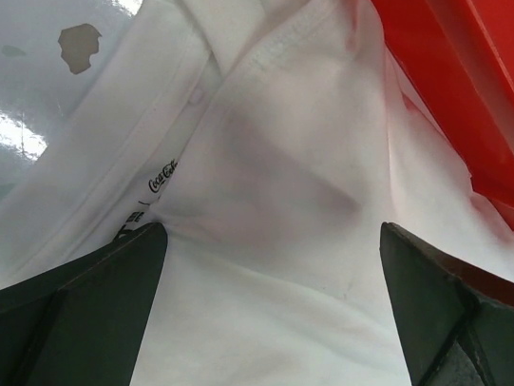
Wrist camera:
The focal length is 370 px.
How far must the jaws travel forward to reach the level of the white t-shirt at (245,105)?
The along-axis distance from the fingertips to the white t-shirt at (245,105) works out to 1.3in.
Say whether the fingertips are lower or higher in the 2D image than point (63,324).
In the 2D image, the fingertips appear higher than point (63,324).
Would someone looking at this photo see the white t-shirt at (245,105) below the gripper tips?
No.
